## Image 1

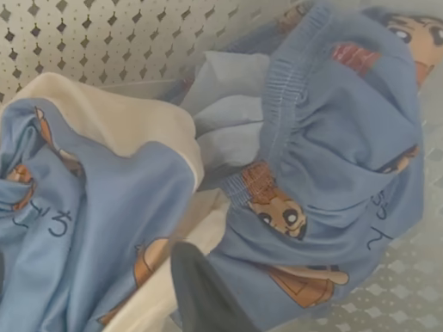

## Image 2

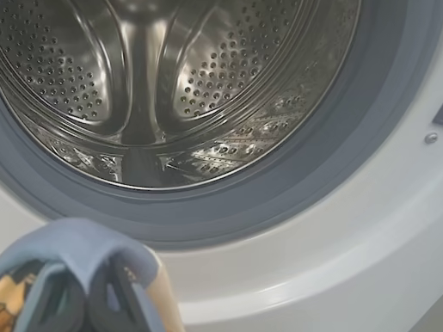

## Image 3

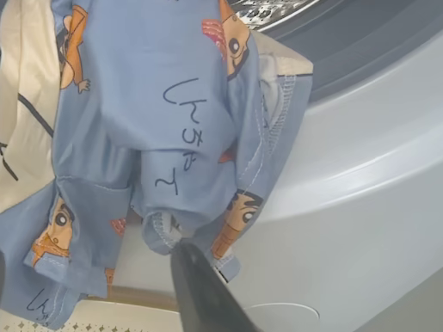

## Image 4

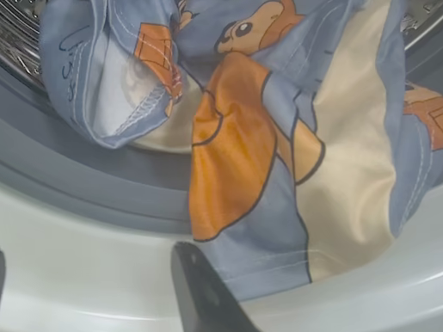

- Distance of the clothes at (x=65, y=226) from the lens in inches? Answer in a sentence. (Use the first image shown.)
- The depth is 5.7 inches.
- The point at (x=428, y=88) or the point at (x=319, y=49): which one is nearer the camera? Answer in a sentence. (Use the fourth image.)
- The closer one is the point at (x=319, y=49).
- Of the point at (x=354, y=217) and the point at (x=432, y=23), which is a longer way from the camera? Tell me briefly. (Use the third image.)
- Looks like the point at (x=354, y=217).
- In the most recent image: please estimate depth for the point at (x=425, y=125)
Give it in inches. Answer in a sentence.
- It's roughly 7.7 inches from the lens.
